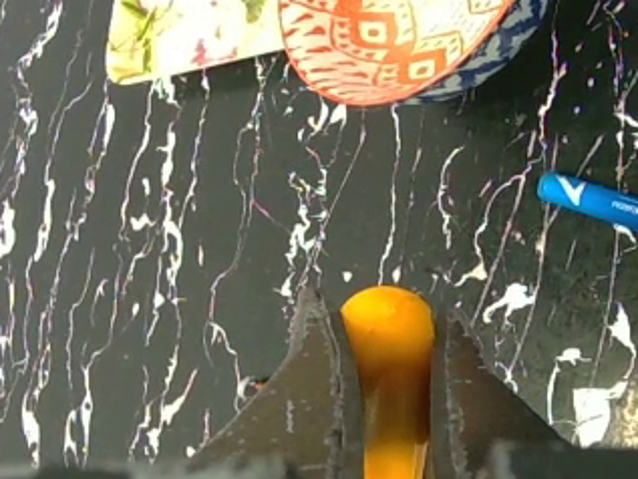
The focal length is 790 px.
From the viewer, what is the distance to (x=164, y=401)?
0.41 m

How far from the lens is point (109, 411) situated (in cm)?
44.4

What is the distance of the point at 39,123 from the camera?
1.827 ft

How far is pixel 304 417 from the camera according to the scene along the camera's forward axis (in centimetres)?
9.7

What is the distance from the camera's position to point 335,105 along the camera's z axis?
1.167 ft

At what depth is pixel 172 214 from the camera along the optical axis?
43.1 centimetres

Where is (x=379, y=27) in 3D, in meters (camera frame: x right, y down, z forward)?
(0.025, -0.085, 0.315)

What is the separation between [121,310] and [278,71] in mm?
163

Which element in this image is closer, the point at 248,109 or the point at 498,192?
the point at 498,192

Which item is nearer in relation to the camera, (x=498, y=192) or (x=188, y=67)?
(x=498, y=192)

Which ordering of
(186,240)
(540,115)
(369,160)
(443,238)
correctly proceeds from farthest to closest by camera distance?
(186,240)
(369,160)
(443,238)
(540,115)

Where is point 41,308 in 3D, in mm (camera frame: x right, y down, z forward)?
(-171, 43, 516)

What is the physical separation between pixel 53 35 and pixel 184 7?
0.527 feet

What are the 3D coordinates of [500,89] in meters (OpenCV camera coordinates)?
(0.069, -0.057, 0.293)

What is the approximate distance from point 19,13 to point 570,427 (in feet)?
1.72

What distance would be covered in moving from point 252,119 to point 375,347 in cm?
28.1

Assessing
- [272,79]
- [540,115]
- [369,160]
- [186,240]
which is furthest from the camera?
[186,240]

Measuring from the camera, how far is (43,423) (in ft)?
1.61

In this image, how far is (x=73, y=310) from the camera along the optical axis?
1.601 feet

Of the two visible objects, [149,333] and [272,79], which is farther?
[149,333]

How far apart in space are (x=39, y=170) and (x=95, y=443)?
0.642ft

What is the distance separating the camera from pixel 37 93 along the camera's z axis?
0.57 metres
